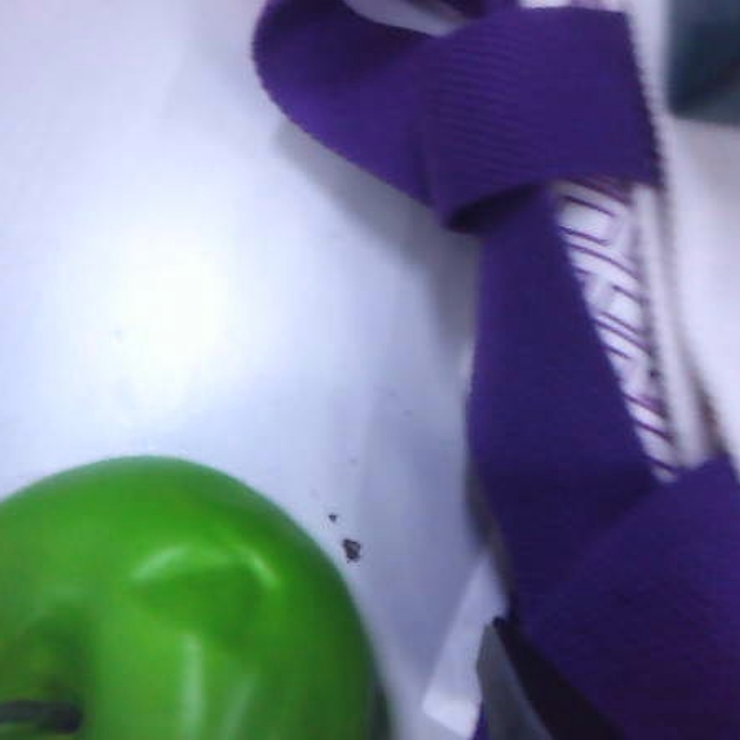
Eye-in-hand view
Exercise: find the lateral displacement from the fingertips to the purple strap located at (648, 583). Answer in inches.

2.6 right

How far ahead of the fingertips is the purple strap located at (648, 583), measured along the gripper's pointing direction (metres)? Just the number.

0.017

